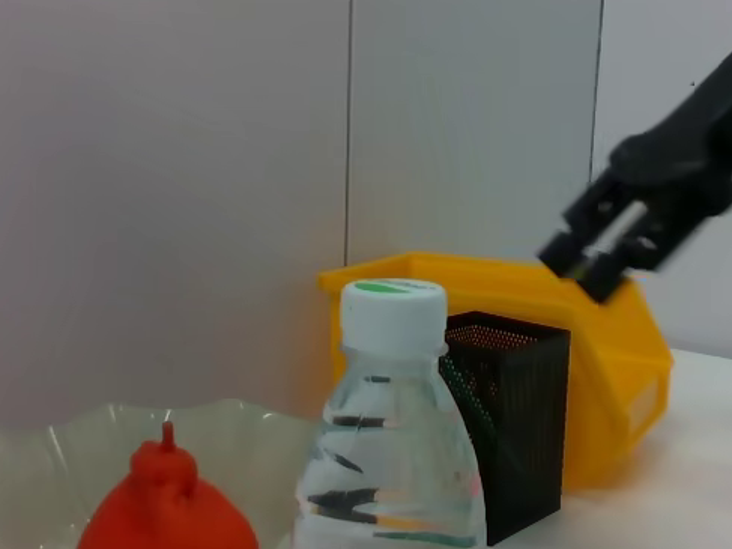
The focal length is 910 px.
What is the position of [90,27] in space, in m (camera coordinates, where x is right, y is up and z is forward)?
(-0.150, 0.135, 0.509)

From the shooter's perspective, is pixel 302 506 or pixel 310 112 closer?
pixel 302 506

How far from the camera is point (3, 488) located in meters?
0.488

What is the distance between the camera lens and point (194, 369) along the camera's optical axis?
0.600 m

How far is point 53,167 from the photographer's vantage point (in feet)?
1.653

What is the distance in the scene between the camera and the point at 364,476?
263mm

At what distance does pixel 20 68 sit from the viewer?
482 mm

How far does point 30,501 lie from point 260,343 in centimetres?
19.2

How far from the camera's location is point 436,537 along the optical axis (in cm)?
26.3

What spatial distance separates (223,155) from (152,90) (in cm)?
6.6

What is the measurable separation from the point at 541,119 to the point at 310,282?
353 millimetres

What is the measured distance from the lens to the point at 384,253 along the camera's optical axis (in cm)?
73.5

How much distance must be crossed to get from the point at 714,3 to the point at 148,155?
621mm

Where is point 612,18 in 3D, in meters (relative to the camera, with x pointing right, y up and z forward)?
(0.260, 0.270, 0.959)

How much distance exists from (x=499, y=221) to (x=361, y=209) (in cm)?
20.8

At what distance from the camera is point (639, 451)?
65.0 centimetres

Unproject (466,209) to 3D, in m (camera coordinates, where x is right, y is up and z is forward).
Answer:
(0.091, 0.058, 0.820)

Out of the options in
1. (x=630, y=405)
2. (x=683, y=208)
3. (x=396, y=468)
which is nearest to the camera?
(x=396, y=468)

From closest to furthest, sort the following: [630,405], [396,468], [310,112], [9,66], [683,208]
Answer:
[396,468] < [683,208] < [9,66] < [630,405] < [310,112]

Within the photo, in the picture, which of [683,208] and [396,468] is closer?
[396,468]

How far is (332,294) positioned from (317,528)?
14.53 inches

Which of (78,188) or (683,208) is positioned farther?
(78,188)

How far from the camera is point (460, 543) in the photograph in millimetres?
268
